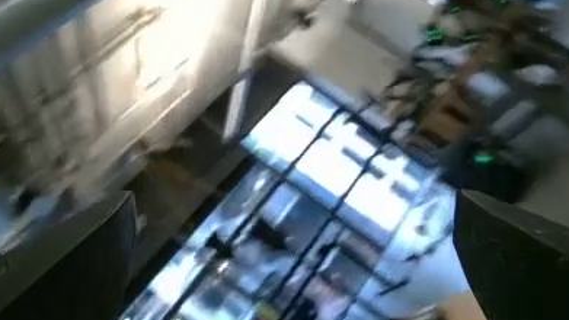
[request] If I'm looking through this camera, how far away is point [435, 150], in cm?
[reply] 359.0
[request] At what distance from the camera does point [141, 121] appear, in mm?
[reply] 4245
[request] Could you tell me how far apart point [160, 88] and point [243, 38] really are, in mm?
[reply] 996
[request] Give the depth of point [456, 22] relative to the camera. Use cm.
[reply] 354.3
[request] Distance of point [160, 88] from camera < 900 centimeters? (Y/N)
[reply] Y
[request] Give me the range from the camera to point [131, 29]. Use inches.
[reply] 129.9
